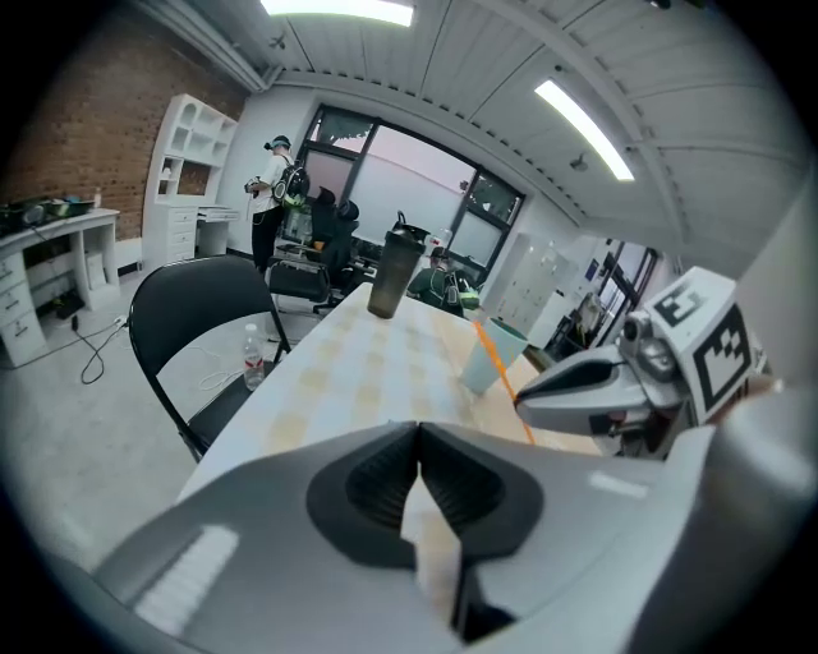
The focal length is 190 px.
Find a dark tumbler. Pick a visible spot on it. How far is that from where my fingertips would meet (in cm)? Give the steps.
Where the fingertips would meet: at (426, 413), depth ≈ 11.0 cm
Dark tumbler: at (390, 275), depth ≈ 40.4 cm
Ahead = object depth - fingertip depth = 40.4 - 11.0 = 29.4 cm
Right of the fingertips ≈ -5.8 cm
Down from the fingertips ≈ -16.2 cm
Total distance = sqrt(ahead^2 + right^2 + down^2) = sqrt(29.4^2 + (-5.8)^2 + (-16.2)^2) = 34.1 cm
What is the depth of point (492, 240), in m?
3.002
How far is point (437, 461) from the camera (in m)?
0.084
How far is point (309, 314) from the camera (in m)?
1.767
